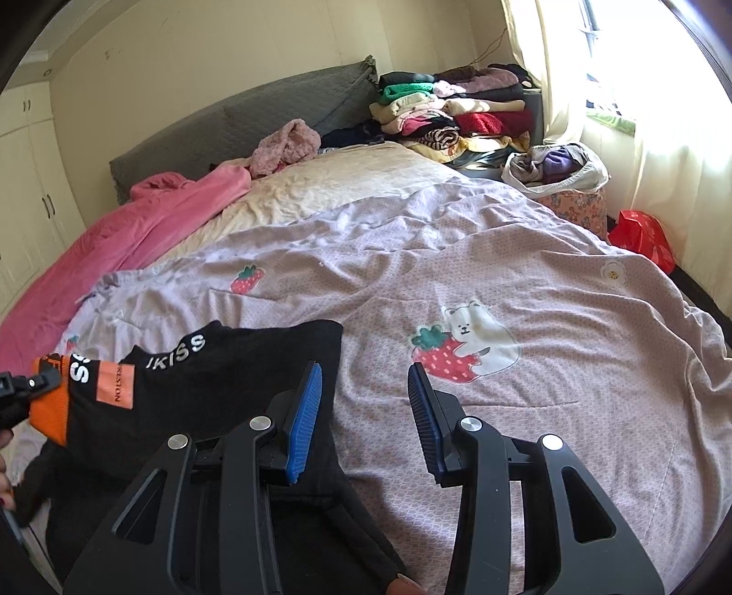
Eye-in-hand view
Q1. depth of the lilac strawberry-print bedspread at (504, 274)
A1. 284 millimeters

Q2. depth of the pink blanket at (137, 239)
A2. 669 millimeters

Q3. depth of the spot at (138, 349)
A3. 280 millimeters

Q4. depth of the spot at (545, 278)
A4. 265 millimeters

